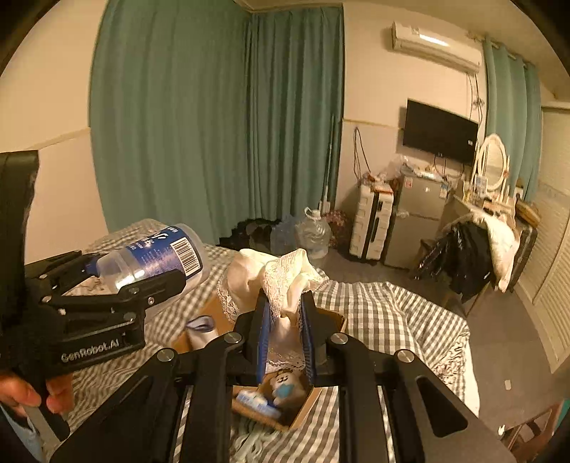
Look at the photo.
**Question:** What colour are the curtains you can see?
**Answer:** Muted blue-green

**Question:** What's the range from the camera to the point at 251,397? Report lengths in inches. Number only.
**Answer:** 10.4

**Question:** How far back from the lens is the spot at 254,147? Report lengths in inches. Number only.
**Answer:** 81.6

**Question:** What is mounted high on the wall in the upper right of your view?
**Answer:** It is a white air conditioner.

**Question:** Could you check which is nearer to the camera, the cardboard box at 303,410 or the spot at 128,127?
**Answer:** cardboard box at 303,410

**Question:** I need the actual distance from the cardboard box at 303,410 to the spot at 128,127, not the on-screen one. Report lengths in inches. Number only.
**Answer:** 50.5

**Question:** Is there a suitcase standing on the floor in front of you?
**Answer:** Yes, a pale suitcase is standing near the back wall.

